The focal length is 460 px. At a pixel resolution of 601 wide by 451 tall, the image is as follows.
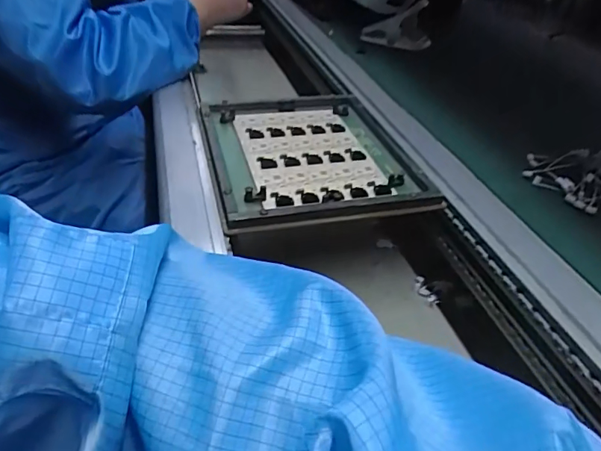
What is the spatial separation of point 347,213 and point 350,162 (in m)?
0.092

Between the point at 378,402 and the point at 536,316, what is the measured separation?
0.233m

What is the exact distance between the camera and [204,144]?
1.614ft

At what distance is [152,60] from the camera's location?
575 millimetres

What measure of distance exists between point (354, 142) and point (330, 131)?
42 millimetres

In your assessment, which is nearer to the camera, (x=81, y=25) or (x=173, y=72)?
(x=81, y=25)

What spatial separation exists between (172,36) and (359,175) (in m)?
0.358

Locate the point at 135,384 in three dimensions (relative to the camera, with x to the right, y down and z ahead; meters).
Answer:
(-0.069, 0.066, 0.193)

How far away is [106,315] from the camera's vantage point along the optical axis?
180mm

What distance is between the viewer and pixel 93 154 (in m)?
0.737

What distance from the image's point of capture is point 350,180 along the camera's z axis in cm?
45.7

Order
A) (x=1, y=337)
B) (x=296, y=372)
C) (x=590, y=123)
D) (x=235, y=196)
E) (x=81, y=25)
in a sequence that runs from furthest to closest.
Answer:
(x=590, y=123) → (x=81, y=25) → (x=235, y=196) → (x=296, y=372) → (x=1, y=337)

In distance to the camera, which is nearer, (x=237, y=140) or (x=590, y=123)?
(x=237, y=140)

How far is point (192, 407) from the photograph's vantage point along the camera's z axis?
187mm

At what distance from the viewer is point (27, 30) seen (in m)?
0.499

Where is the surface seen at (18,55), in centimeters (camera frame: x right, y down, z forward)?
(-30.5, -18.3, 50.1)

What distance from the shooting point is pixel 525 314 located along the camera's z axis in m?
0.343

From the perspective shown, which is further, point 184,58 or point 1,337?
point 184,58

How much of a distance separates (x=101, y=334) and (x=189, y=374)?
0.040m

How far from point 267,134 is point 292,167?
79mm

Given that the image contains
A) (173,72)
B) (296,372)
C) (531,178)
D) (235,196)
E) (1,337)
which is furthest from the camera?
(173,72)

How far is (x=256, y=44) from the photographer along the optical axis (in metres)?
1.067

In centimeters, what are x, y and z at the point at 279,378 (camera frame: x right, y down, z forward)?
(-0.9, 6.4, 19.4)
